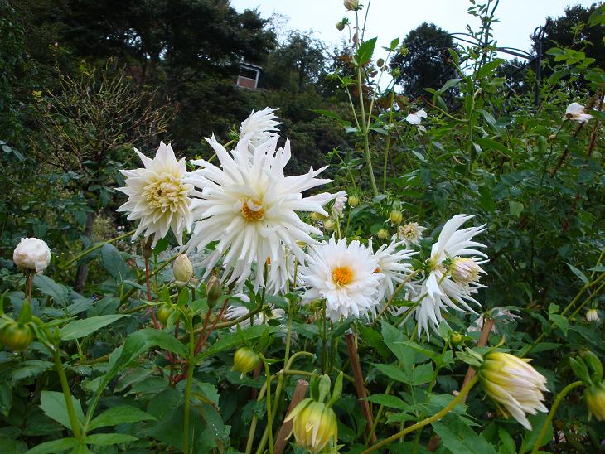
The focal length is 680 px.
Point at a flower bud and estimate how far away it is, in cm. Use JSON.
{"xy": [513, 384], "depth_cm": 56.4}
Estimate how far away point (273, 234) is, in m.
0.660
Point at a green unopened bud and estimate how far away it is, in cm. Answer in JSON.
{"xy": [313, 424], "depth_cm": 58.0}
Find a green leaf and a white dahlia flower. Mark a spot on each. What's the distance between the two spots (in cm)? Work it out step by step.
Green leaf: pixel (118, 417), depth ≈ 56.2 cm
White dahlia flower: pixel (252, 210), depth ≈ 66.7 cm
Difference across the image ≈ 20.1 cm
Depth difference = 66.7 - 56.2 = 10.5 cm
Straight-line distance = √(difference across the image² + depth difference²) = √(20.1² + 10.5²) = 22.7 cm
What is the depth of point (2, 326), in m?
0.529
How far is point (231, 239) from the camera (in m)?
0.681
